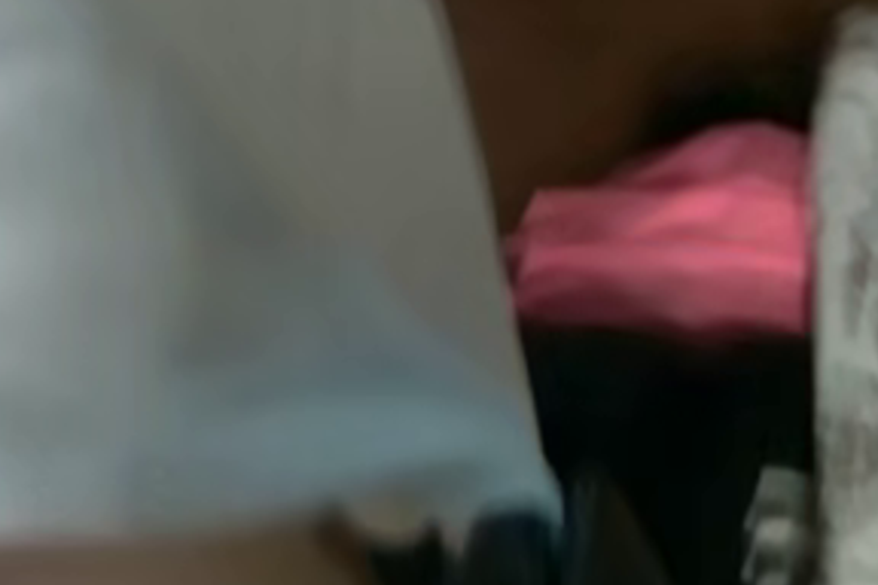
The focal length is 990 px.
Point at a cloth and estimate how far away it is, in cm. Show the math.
Pixel: (666, 254)
Edges: (516, 236), (805, 227)
Span in pixels = sqrt((805 - 516)^2 + (236 - 227)^2) = 289 px
Actual span ≈ 11.0 cm
Distance = focal length * actual span / span in pixels = 990 * 11.0 / 289 = 37.7 cm
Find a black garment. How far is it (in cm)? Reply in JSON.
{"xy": [678, 415], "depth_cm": 34.2}
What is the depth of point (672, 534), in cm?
34.3
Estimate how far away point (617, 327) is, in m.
0.353
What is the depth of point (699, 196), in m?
0.379
